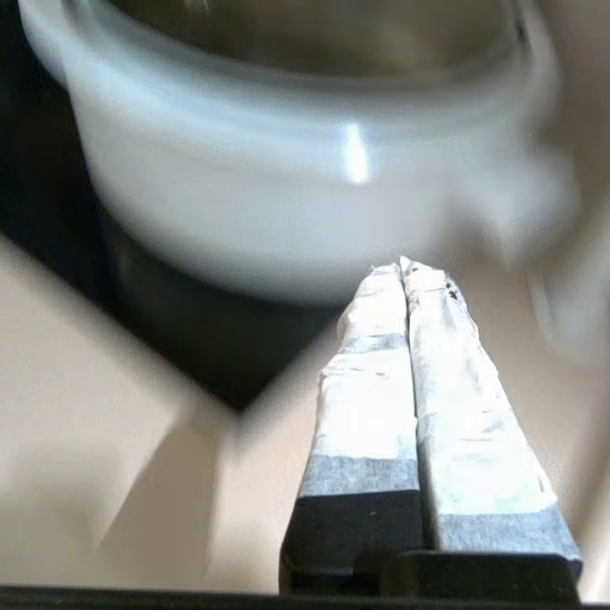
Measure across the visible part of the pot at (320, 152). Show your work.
Physical size ≈ 26.2 cm
Endpoints: (85, 152), (520, 152)
Size in the image = 520 - 85 = 435 px
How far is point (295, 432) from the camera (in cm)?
26.9
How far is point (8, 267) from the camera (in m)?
0.308
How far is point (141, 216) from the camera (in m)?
0.332
